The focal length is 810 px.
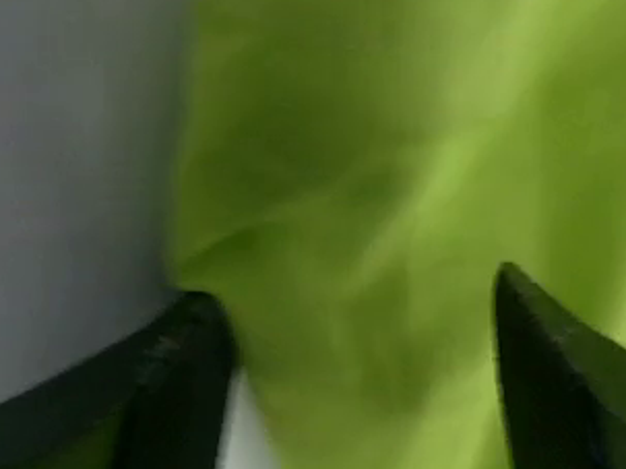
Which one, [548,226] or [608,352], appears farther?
[548,226]

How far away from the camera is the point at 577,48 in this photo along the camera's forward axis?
0.186 metres

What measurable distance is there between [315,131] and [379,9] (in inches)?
0.85

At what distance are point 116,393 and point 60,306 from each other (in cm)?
3.7

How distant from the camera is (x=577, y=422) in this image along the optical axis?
90 mm

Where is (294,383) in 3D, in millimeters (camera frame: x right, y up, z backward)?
(-3, -26, -146)

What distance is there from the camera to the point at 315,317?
0.452ft

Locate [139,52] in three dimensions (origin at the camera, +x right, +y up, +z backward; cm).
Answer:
(-2.6, 2.7, -11.7)

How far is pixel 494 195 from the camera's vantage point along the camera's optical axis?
17.3 cm

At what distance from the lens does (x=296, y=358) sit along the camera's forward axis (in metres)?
0.143

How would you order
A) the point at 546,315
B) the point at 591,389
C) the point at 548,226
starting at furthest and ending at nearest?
1. the point at 548,226
2. the point at 546,315
3. the point at 591,389

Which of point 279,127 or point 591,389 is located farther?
point 279,127

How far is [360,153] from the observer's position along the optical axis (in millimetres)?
126

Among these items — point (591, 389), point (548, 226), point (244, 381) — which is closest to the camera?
point (591, 389)

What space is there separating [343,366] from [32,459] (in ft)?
0.271

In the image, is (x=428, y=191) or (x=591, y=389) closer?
(x=591, y=389)

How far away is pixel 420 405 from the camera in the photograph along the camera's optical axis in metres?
0.153

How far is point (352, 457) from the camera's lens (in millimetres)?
153

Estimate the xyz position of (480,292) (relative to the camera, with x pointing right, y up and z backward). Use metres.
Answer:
(0.035, -0.011, -0.166)

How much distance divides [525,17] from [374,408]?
0.254ft

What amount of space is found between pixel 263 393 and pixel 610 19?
0.410 feet

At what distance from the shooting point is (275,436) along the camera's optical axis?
154 millimetres
